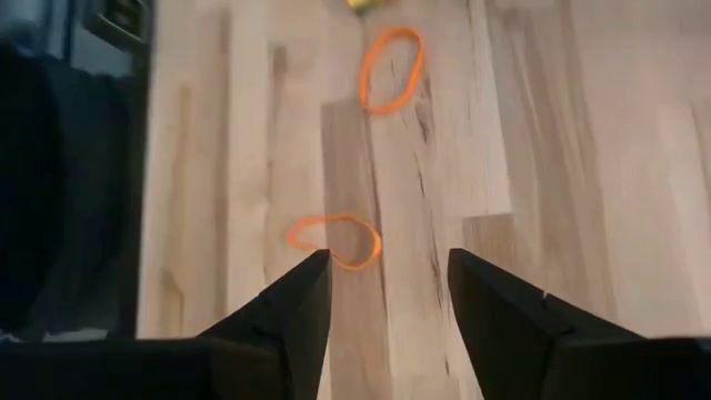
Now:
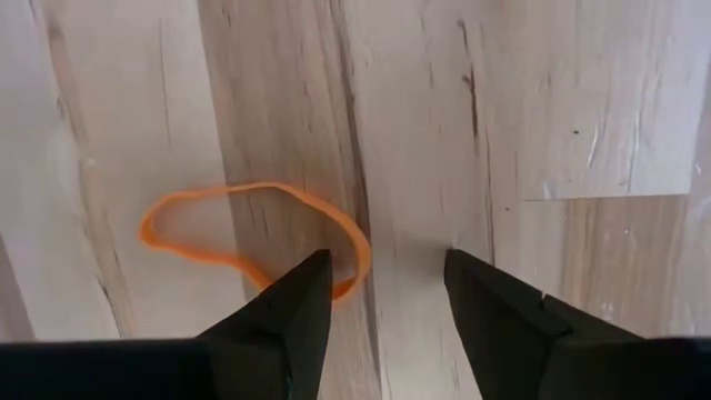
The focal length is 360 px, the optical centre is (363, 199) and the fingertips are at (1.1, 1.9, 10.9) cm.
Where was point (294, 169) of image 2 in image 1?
[352, 209]
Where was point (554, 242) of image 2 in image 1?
[460, 236]
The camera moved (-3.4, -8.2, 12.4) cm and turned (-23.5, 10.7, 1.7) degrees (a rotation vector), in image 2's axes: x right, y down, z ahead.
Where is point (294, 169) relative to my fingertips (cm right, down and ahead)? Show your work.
Match in image 1: (352, 209)
Lens distortion: small
Corrected for the turn = (352, 209) rotated by (23.5, -10.7, -1.7) degrees = (277, 54)
Parallax in y = 54 − 169 = -115 px
Pixels from centre = 54 − 199 = -145 px
Depth = (focal length × move down − pixels from centre × move ahead) / parallax = (360 × (-8.2) − (-145) × 12.4) / (-115) = (-2952 − (-1798)) / (-115) = -1154 / (-115) = 10.0 cm
Right of the camera = (x − centre x) × depth / focal length = (294 − 363) × 10.0 / 360 = -1.9 cm
Down from the camera = (y − centre y) × depth / focal length = (169 − 199) × 10.0 / 360 = -0.8 cm
Offset = (right, down, depth) − fingertips = (-1.9, -0.8, 10.0) − (1.1, 1.9, 10.9) = (-3.0, -2.7, -0.9) cm
Between the fingers? no
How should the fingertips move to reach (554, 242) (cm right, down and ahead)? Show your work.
Match in image 1: (460, 236)
Lens distortion: small
Corrected for the turn = (460, 236) rotated by (23.5, -10.7, -1.7) degrees = (391, 83)
Parallax in x = 391 − 554 = -163 px
Pixels from centre = 391 − 363 = 28 px
Depth = (focal length × move right − pixels from centre × move ahead) / parallax = (360 × (-3.4) − 28 × 12.4) / (-163) = (-1224 − 347.2) / (-163) = -1571.2 / (-163) = 9.6 cm
Right of the camera = (x − centre x) × depth / focal length = (554 − 363) × 9.6 / 360 = 5.1 cm
Down from the camera = (y − centre y) × depth / focal length = (242 − 199) × 9.6 / 360 = 1.1 cm
Offset = (right, down, depth) − fingertips = (5.1, 1.1, 9.6) − (1.1, 1.9, 10.9) = (4.0, -0.8, -1.3) cm
Between the fingers? maybe
